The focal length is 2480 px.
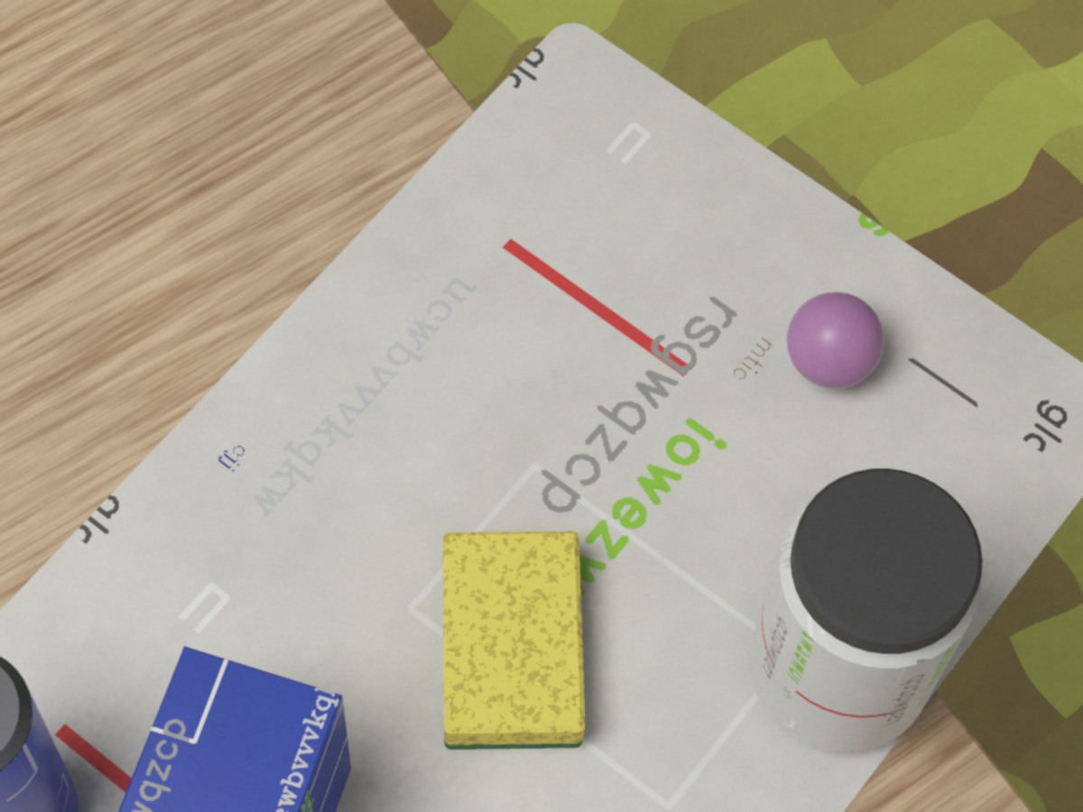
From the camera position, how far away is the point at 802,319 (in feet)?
3.56

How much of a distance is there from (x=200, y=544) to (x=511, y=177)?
0.23 m

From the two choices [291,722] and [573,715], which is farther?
[573,715]

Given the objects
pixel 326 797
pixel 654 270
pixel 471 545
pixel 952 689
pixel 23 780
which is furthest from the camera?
pixel 952 689

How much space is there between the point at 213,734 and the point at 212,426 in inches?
7.81

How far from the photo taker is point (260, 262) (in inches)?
44.41

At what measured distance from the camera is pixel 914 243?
1919mm

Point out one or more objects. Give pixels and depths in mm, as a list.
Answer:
- sponge (513, 641): 1028 mm
- ball (835, 340): 1075 mm

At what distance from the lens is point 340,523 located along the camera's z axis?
3.524 feet

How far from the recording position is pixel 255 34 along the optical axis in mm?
1180

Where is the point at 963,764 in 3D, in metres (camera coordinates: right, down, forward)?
(0.177, 0.150, 1.039)

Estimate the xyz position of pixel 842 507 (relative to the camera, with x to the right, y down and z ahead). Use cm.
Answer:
(11.4, 3.8, 94.1)

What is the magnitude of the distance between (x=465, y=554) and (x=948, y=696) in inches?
31.56

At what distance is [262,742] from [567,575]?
0.17m

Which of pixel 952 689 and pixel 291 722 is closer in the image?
pixel 291 722

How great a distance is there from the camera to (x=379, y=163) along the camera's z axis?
1.15m

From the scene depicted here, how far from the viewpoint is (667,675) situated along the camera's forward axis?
105.0cm

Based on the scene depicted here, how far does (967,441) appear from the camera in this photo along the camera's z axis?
110.1cm
